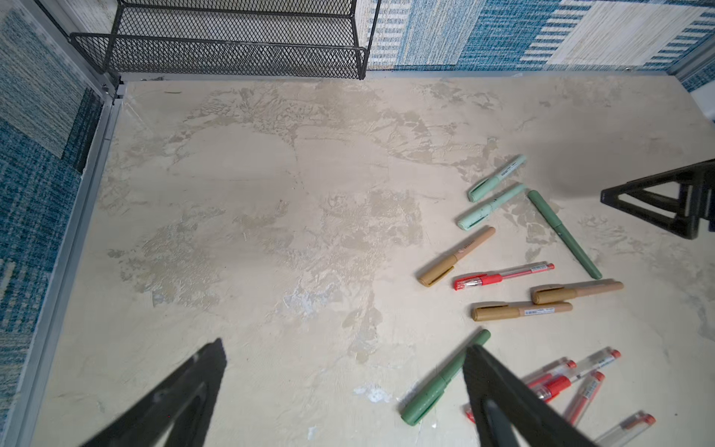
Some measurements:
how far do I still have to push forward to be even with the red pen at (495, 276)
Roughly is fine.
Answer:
Approximately 8in.
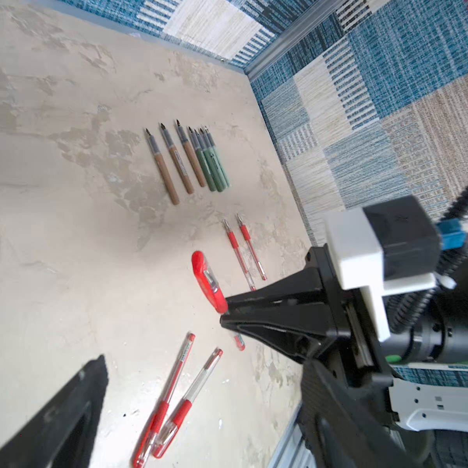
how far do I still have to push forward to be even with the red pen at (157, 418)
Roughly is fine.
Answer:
Approximately 5in.
